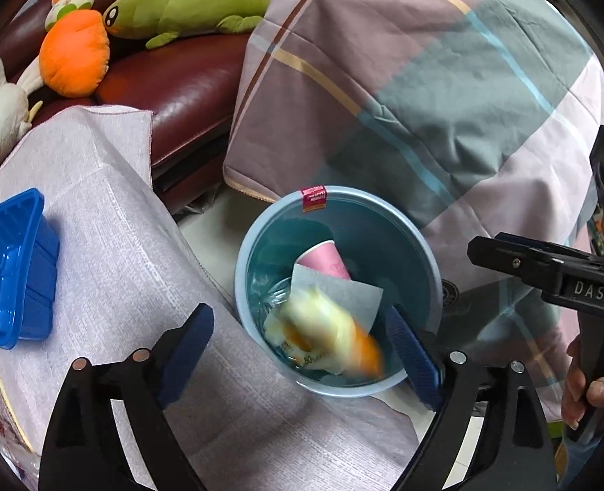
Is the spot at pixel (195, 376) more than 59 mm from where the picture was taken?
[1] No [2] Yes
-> 2
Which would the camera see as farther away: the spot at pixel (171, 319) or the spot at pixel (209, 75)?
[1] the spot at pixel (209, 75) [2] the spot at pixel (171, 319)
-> 1
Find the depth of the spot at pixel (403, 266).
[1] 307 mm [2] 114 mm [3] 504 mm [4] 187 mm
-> 1
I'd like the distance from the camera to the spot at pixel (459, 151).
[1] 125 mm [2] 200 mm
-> 2
